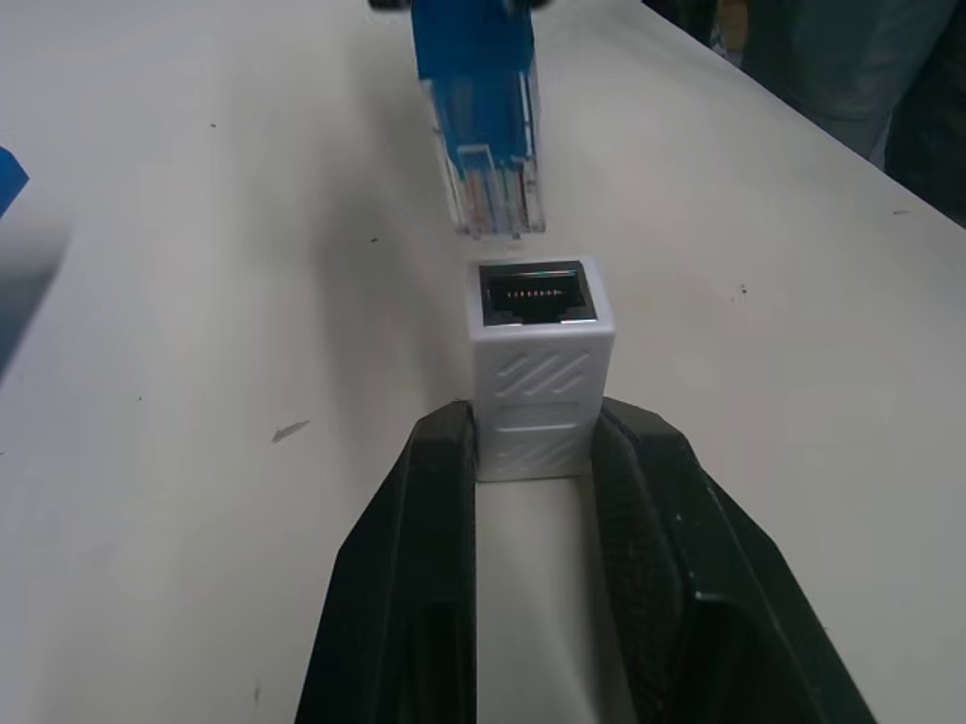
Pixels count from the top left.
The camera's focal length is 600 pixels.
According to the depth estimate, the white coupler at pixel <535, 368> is 8.7 centimetres from the camera.
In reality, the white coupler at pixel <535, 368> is 2.0 centimetres wide.
